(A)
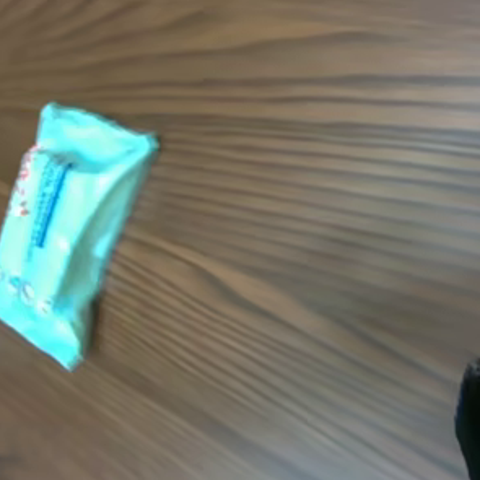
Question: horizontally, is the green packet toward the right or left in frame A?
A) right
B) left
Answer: B) left

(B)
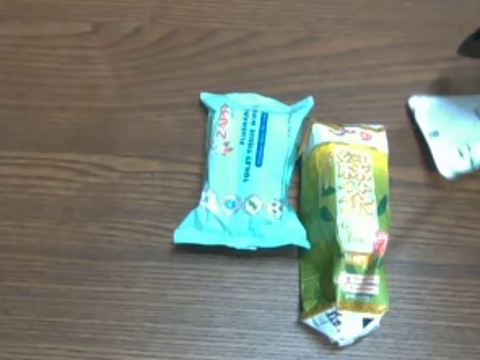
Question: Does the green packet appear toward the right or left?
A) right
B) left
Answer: A) right

